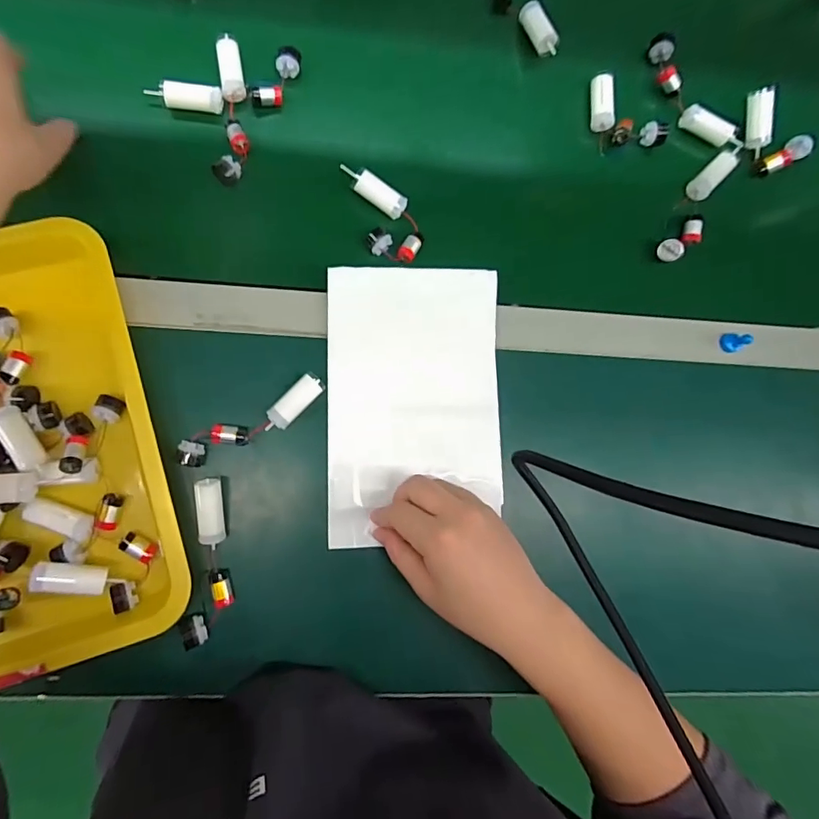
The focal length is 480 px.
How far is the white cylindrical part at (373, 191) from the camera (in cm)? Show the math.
Edges: (339, 166), (404, 212)
Physical span ~ 7.1 cm
Span in pixels = sqrt((404 - 339)**2 + (212 - 166)**2) = 80 px
Distance from the camera = focal length * physical span / span in pixels = 480 * 7.1 / 80 = 42.6 cm
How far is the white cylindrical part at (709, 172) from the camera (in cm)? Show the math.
Edges: (688, 200), (740, 148)
Physical span ~ 7.2 cm
Span in pixels = sqrt((740 - 688)**2 + (200 - 148)**2) = 74 px
Distance from the camera = focal length * physical span / span in pixels = 480 * 7.2 / 74 = 46.7 cm
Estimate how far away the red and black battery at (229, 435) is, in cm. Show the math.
Edges: (209, 433), (248, 436)
Physical span ~ 3.2 cm
Span in pixels = sqrt((248 - 209)**2 + (436 - 433)**2) = 39 px
Distance from the camera = focal length * physical span / span in pixels = 480 * 3.2 / 39 = 39.4 cm
